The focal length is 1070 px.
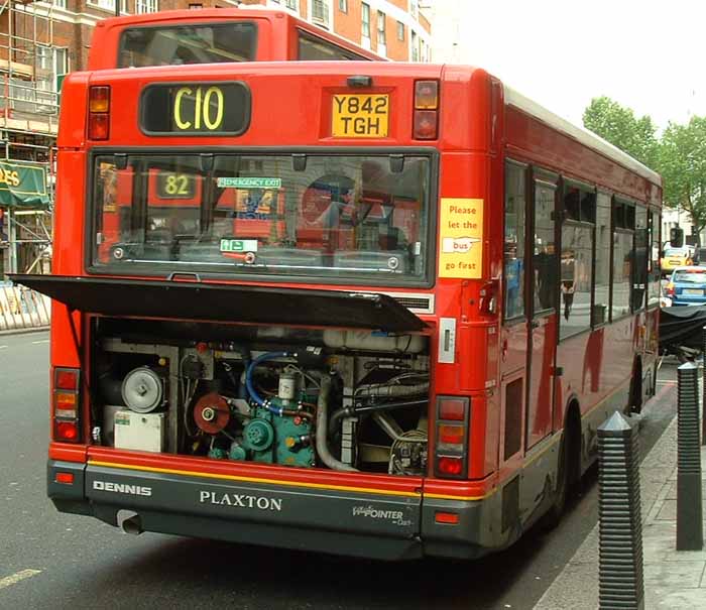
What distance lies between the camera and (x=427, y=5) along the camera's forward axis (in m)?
73.0

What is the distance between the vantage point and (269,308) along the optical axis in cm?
531

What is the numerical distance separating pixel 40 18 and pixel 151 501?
35699 millimetres

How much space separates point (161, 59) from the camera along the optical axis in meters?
6.85

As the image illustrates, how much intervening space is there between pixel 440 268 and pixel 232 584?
235 centimetres

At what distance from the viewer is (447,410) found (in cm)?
541

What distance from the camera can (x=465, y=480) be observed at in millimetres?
5379

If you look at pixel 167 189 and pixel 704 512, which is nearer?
pixel 167 189

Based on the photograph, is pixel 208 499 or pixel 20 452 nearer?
pixel 208 499

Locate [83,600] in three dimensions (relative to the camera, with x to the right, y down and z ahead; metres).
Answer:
(-1.48, 1.62, 5.89)

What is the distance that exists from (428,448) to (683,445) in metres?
2.21

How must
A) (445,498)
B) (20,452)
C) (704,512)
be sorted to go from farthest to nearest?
(20,452)
(704,512)
(445,498)

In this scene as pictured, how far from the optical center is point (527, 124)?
20.3 feet

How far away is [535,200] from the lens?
6.45 m

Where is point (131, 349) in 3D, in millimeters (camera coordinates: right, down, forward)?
(-1277, 256, 6184)

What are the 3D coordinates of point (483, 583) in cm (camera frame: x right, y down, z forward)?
(79, 169, 651)

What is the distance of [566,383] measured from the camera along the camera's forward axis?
7520 mm

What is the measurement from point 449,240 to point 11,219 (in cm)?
2872

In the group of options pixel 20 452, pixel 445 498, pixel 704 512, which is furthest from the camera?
pixel 20 452

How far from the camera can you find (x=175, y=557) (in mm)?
6922

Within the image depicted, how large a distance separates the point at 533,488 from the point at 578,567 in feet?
1.89

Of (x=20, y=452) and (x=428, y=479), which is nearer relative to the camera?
(x=428, y=479)

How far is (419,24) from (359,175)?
66925mm
